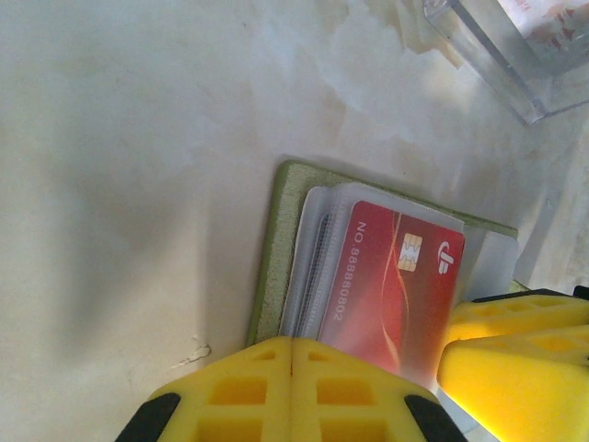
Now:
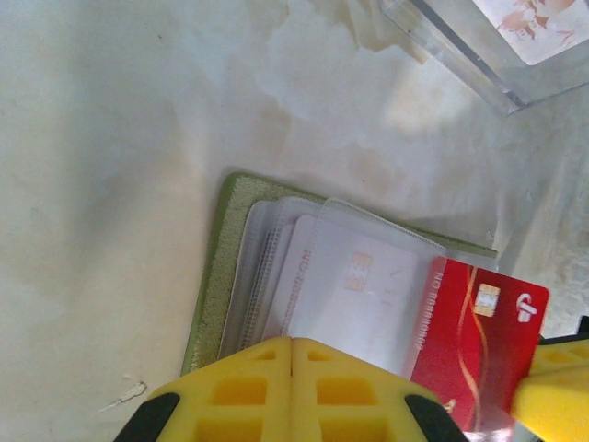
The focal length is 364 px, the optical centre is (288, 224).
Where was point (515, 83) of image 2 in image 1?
[540, 92]
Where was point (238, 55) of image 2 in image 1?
[306, 47]
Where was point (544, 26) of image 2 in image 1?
[570, 38]
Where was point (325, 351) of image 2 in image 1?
on the gripper
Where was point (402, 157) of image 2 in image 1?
[438, 155]
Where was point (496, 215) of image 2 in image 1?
[519, 220]
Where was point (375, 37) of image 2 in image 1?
[419, 40]
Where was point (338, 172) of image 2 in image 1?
[383, 163]
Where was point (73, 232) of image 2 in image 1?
[162, 194]
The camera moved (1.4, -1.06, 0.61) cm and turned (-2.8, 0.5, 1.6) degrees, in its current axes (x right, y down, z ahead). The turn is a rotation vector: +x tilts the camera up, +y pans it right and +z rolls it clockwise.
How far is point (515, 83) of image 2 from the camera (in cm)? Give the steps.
In image 1: (540, 92)
Lens distortion: small
Without the rotation = (540, 92) rotated by (2.8, -0.5, -1.6) degrees = (536, 65)
Disparity in x = 536 - 515 = 21 px
Pixels from centre = 536 - 288 = 248 px
Depth = (focal length · move right - pixels from centre · move ahead) / disparity = (364 · 1.4 - 248 · 0.61) / 21 = (509.6 - 151.28) / 21 = 358.32 / 21 = 17.1 cm
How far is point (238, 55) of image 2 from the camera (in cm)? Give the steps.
In image 1: (306, 47)
Lens distortion: small
Without the rotation = (306, 47) rotated by (2.8, -0.5, -1.6) degrees = (298, 24)
Disparity in x = 298 - 238 = 60 px
Pixels from centre = 298 - 288 = 10 px
Depth = (focal length · move right - pixels from centre · move ahead) / disparity = (364 · 1.4 - 10 · 0.61) / 60 = (509.6 - 6.1) / 60 = 503.5 / 60 = 8.4 cm
